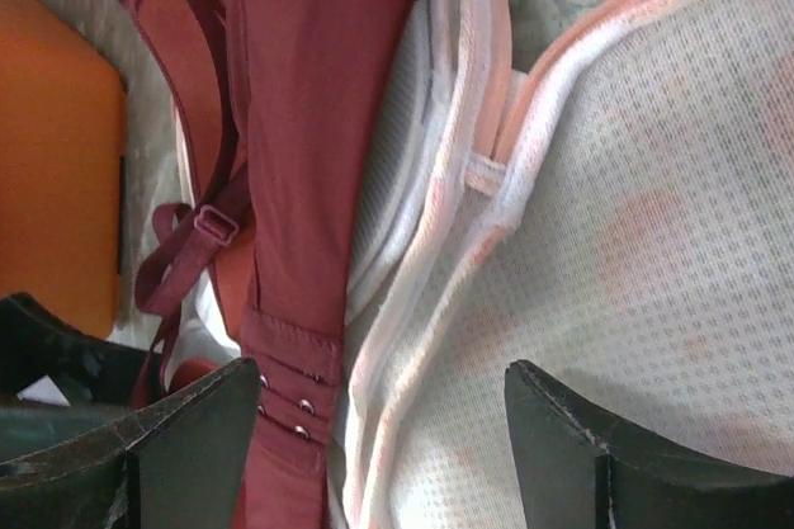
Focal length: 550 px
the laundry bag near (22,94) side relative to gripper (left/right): left
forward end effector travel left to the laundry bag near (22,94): 20.5 centimeters
